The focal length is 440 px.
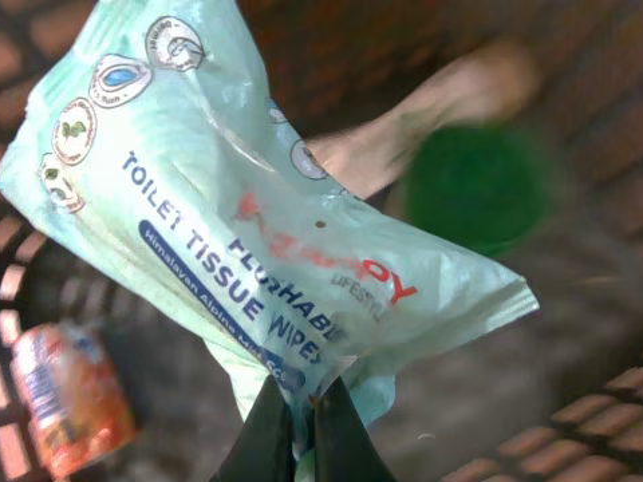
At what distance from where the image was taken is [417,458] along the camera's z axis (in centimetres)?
25.0

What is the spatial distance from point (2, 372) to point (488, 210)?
0.851ft

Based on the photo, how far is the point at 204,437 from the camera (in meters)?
0.25

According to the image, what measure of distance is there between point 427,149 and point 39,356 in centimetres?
21.8

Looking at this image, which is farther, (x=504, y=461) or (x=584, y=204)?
(x=584, y=204)

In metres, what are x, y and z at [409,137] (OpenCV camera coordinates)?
(0.052, -0.061, 0.259)

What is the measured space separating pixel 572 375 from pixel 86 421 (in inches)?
10.62

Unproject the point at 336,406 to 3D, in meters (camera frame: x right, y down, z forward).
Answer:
(0.003, 0.029, 0.077)

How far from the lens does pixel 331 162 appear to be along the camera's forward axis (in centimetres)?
25.2

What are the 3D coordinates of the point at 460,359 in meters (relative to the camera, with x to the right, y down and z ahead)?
(0.083, 0.071, 0.264)

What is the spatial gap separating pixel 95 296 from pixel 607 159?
0.33m

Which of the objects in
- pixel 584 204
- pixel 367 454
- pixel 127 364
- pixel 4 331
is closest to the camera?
pixel 367 454

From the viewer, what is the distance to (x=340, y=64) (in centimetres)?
26.6

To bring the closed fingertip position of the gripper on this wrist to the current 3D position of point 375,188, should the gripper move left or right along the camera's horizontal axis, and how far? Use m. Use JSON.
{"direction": "right", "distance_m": 0.036}

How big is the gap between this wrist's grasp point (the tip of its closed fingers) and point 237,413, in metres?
0.18

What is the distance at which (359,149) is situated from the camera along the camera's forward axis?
25.3 centimetres

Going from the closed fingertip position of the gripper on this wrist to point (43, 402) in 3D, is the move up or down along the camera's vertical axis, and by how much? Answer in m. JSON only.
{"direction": "down", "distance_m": 0.045}

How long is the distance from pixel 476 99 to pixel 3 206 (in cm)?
27.6

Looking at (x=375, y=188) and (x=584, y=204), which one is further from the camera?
(x=584, y=204)

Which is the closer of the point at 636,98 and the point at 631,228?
the point at 636,98

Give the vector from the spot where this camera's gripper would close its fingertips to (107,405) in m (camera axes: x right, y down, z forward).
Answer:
(-0.107, 0.052, 0.126)

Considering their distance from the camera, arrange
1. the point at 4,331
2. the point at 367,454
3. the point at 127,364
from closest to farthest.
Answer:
the point at 367,454 < the point at 4,331 < the point at 127,364

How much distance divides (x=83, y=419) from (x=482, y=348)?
8.78 inches

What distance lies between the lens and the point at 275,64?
24.3cm

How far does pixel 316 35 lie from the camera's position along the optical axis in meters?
0.24

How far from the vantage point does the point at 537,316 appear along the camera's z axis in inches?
10.64

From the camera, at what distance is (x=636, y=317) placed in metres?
0.27
